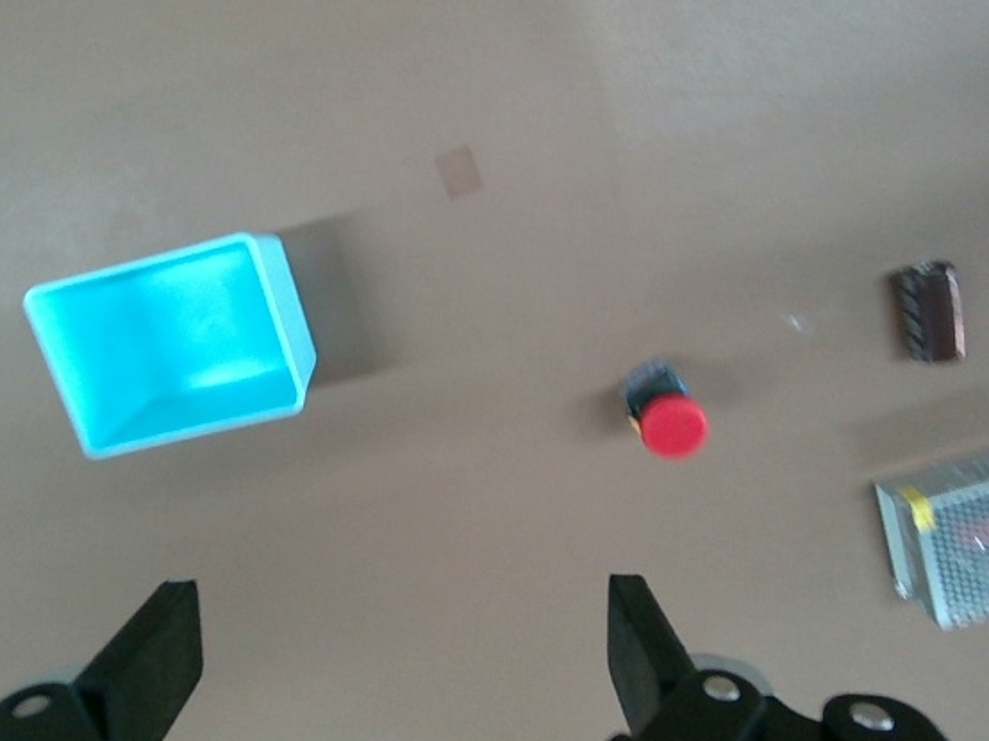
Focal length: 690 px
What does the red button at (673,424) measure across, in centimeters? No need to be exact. The red button at (673,424): about 4 cm.
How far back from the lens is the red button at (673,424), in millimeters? Its depth is about 404 mm.
